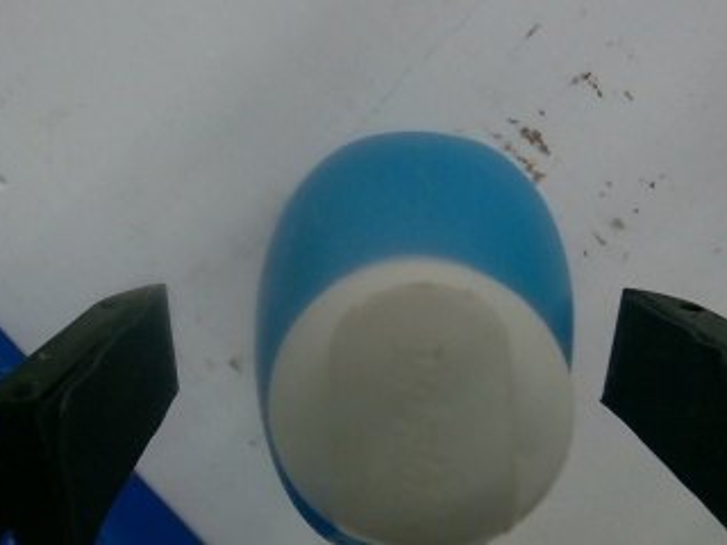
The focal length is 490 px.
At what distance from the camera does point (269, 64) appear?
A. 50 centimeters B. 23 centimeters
B
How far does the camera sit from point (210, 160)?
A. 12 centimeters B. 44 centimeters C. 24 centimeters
C
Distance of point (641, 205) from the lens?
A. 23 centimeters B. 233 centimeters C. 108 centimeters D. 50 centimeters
A
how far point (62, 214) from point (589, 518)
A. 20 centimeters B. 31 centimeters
B
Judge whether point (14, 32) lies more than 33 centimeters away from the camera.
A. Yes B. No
B
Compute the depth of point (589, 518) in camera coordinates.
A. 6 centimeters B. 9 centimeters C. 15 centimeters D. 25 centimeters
D
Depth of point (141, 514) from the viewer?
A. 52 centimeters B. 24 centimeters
B
